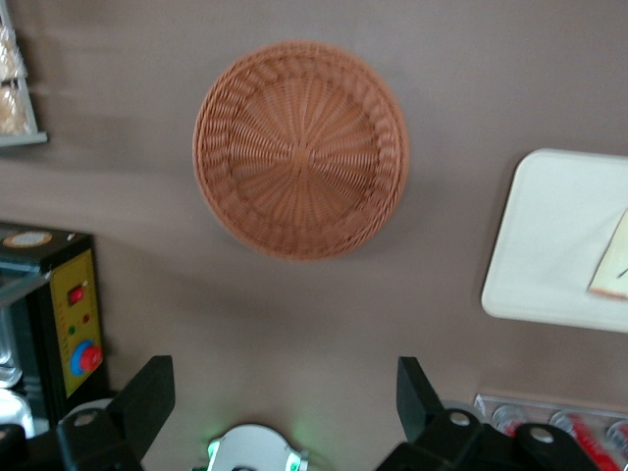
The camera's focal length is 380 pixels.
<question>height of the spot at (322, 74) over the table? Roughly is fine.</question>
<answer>17 mm</answer>
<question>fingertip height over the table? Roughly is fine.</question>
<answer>436 mm</answer>
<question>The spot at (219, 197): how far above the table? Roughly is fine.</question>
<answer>40 mm</answer>
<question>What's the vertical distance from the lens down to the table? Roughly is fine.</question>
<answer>570 mm</answer>
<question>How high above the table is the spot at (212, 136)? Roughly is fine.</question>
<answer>36 mm</answer>
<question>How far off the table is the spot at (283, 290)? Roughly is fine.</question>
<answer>0 mm</answer>
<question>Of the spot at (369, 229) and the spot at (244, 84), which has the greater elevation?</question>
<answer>The spot at (369, 229)</answer>
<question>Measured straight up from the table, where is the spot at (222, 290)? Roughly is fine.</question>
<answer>0 mm</answer>
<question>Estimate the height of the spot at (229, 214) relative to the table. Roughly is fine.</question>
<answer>43 mm</answer>
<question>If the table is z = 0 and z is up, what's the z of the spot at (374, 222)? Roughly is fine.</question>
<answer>49 mm</answer>
